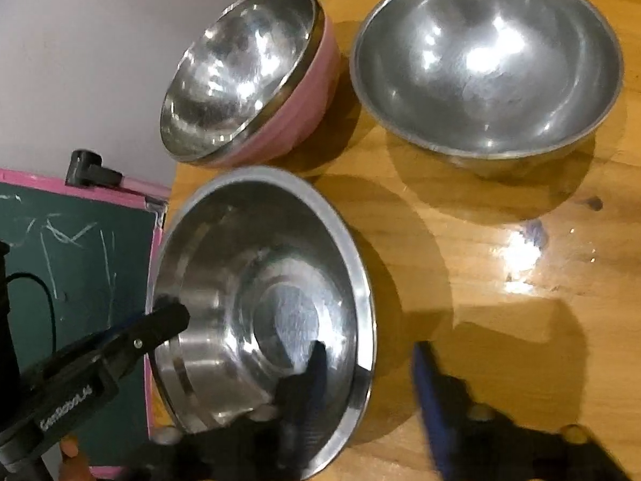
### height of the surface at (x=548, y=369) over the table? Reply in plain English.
It's 0.0 centimeters up.

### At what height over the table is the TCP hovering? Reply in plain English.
The drop is 2.9 centimeters.

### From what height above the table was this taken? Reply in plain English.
It's 15.2 centimeters up.

